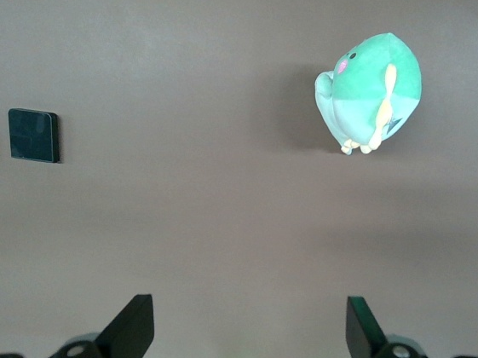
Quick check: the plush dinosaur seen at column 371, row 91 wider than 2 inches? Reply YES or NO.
YES.
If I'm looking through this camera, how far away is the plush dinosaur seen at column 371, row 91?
36.2 centimetres.
